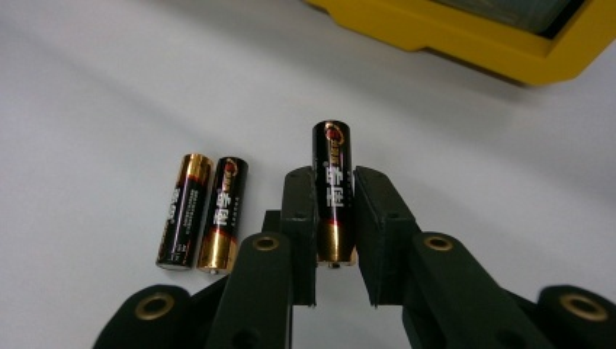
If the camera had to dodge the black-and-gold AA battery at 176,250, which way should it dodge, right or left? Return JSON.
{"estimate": "right"}
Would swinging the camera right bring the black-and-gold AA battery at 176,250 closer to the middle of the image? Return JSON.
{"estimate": "no"}
